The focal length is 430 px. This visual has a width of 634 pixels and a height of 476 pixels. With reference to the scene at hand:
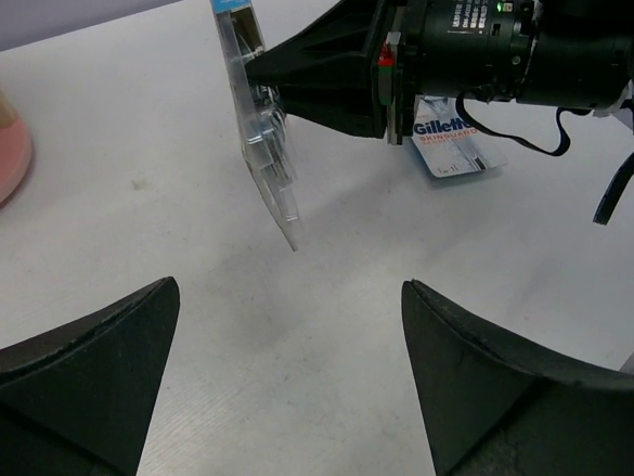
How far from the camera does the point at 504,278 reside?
463 millimetres

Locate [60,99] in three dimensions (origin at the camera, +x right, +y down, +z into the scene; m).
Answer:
(-0.294, -0.159, 0.475)

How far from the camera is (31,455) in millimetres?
71

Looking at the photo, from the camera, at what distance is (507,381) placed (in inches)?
2.91

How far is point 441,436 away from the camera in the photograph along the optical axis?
0.361ft

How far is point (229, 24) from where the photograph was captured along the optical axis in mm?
240

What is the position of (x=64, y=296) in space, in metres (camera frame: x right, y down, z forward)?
(-0.226, 0.052, 0.373)

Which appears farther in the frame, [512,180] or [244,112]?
[512,180]

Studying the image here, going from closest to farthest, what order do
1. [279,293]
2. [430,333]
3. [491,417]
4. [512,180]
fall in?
[491,417] → [430,333] → [279,293] → [512,180]

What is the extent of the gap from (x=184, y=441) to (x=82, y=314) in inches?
5.61

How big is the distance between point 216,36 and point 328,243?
1.115ft

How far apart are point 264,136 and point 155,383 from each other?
0.432 ft

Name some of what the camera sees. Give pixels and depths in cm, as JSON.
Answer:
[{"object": "blue card", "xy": [451, 146], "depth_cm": 51.7}]

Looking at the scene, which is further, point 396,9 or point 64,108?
point 64,108

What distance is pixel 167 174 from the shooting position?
45.3 centimetres

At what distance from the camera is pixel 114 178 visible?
0.44m

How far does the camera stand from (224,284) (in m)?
0.41

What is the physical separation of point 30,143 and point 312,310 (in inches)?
13.07
